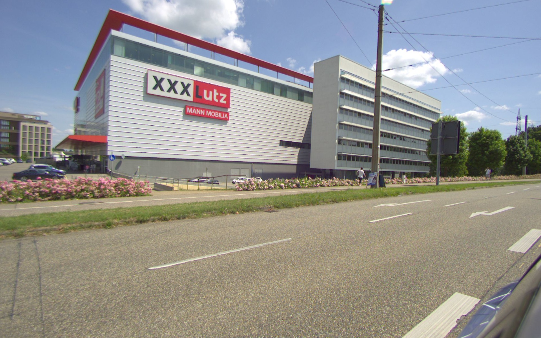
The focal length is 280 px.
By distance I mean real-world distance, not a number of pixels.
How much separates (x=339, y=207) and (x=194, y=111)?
172 ft

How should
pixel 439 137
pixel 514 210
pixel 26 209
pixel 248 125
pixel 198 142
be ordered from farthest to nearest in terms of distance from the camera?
pixel 248 125, pixel 198 142, pixel 439 137, pixel 514 210, pixel 26 209

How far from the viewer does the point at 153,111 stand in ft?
176

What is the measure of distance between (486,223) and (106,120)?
55612 millimetres

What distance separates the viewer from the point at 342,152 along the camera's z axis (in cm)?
6158

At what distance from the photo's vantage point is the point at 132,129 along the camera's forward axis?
5150 centimetres

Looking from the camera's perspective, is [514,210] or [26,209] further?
[514,210]

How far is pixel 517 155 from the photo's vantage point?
4805 centimetres

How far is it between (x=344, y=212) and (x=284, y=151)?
65885 millimetres

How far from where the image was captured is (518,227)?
23.9 feet

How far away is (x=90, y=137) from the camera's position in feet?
155

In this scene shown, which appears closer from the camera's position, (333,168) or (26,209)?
(26,209)

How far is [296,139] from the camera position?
77.8 meters

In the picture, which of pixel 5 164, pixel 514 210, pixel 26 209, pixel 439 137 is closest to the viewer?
pixel 26 209

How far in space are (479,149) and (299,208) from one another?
44664 millimetres

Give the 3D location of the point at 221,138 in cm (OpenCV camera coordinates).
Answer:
(-1029, -585, 6303)

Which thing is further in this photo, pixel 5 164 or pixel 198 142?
pixel 5 164

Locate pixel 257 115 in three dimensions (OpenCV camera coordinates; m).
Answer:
(-2.31, -11.88, 69.24)

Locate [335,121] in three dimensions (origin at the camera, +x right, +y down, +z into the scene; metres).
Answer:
(15.33, -9.43, 62.38)

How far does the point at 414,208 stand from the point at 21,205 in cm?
1379

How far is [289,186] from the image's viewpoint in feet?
58.9

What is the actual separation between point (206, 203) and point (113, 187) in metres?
5.44

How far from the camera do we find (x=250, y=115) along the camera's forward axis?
67916 mm
